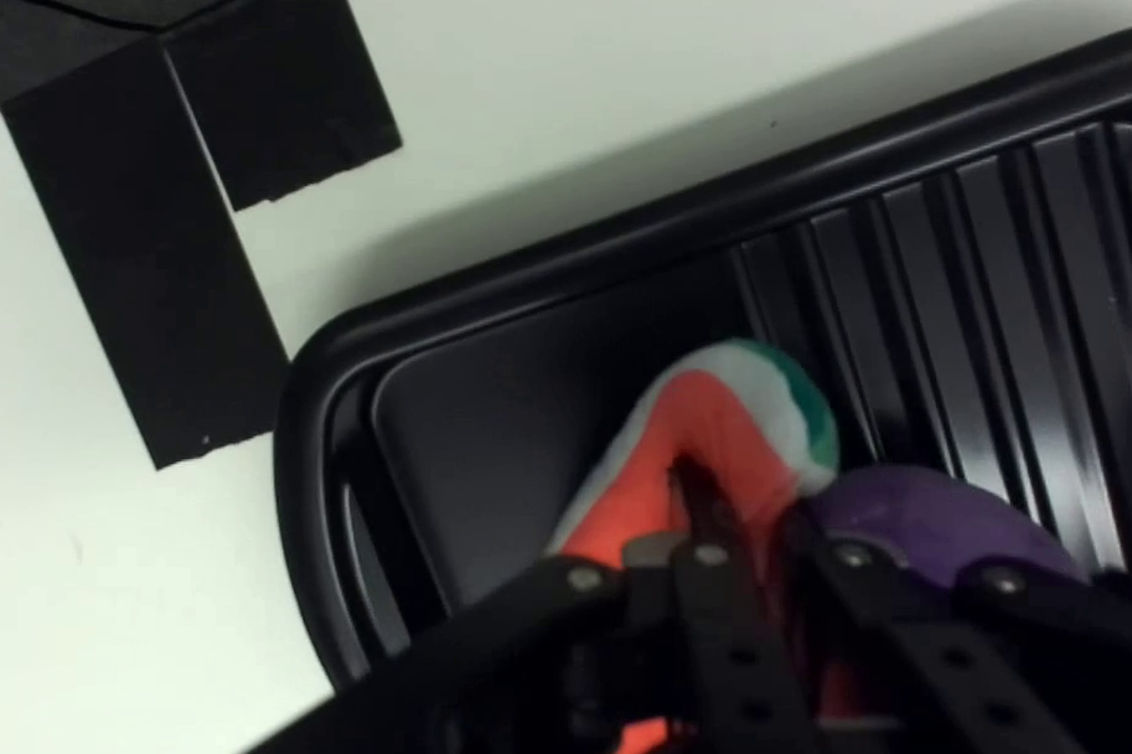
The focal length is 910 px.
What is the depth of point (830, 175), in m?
0.200
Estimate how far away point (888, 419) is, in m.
0.233
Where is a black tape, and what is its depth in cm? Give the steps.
Pixel: (103, 135)
Edges: (78, 71), (236, 440)
Size in the image = √((236 − 78)² + (440 − 71)²) = 401 px
True size ≈ 10.8 cm
Depth = focal length × true size ÷ size in the image = 910 × 10.8 ÷ 401 = 24.5 cm
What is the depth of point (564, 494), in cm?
25.0
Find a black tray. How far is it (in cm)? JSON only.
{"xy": [1034, 263], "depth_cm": 22.0}
